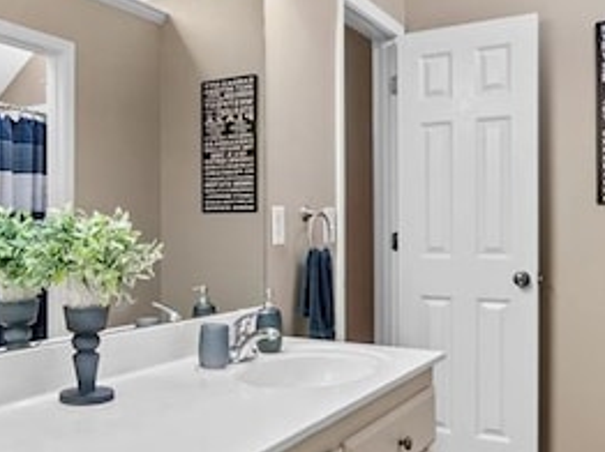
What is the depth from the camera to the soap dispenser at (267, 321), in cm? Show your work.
Edge pixels: (268, 288), (263, 353)
Physical size across the view ≈ 18.8 cm
Size in the image = √((268 - 263)² + (353 - 288)²) = 65 px
Focal length ≈ 710 px
Distance from the camera = focal length × physical size / size in the image = 710 × 18.8 / 65 = 205.4 cm
